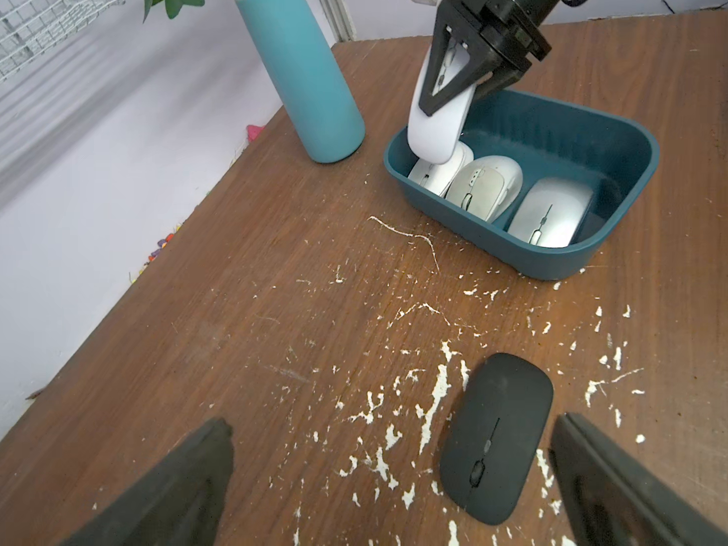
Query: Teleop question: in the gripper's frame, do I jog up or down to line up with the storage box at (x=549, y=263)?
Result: Down.
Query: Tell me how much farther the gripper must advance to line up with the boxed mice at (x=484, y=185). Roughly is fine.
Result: 27 cm.
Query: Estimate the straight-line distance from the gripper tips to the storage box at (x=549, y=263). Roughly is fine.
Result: 23 cm.
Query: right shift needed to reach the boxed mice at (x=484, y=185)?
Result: Yes.
